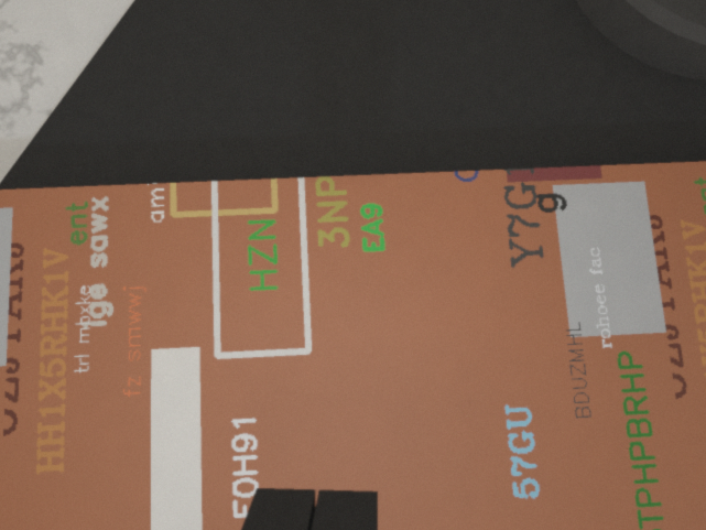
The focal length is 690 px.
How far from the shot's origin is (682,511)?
17.3cm

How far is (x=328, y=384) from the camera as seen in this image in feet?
0.578

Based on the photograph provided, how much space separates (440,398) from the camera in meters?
0.177

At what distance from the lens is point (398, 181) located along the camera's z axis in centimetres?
18.8

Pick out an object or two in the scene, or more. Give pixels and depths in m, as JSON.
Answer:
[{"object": "book", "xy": [351, 367], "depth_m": 0.177}]

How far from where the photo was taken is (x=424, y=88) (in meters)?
0.205

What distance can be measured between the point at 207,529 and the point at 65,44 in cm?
14.4

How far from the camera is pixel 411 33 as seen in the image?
20.9 centimetres

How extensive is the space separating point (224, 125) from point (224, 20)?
0.033 metres

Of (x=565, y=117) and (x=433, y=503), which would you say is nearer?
(x=433, y=503)

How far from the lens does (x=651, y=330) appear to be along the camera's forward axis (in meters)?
0.183

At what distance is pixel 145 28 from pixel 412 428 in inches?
5.44

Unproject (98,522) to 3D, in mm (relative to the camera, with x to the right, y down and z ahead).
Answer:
(-62, 63, 167)

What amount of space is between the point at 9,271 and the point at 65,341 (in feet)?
0.078

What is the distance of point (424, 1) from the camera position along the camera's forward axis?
21.1 centimetres

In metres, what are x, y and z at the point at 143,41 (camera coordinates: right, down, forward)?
(-0.062, -0.066, 0.204)

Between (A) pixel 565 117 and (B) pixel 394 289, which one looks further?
(A) pixel 565 117
